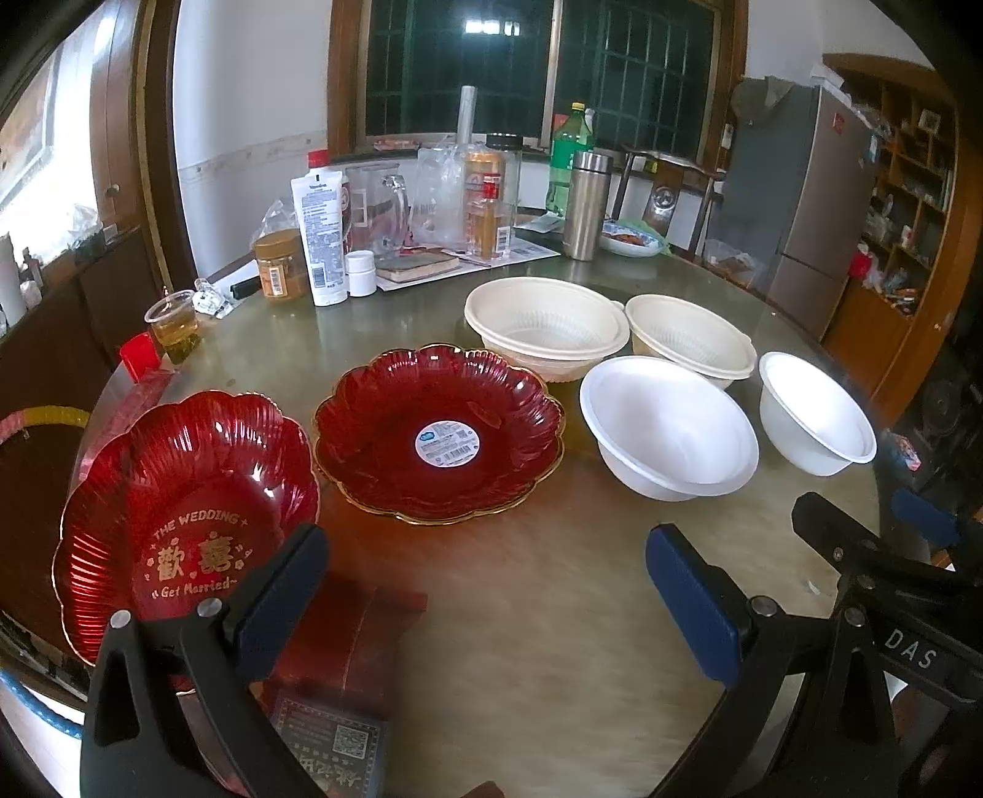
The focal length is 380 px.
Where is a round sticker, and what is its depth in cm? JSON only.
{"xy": [445, 444], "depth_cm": 25.0}
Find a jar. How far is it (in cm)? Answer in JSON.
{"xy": [281, 261], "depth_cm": 36.5}
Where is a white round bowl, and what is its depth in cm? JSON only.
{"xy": [670, 433], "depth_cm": 26.9}
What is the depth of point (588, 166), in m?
0.47
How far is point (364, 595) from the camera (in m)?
0.18
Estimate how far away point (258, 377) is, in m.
0.34
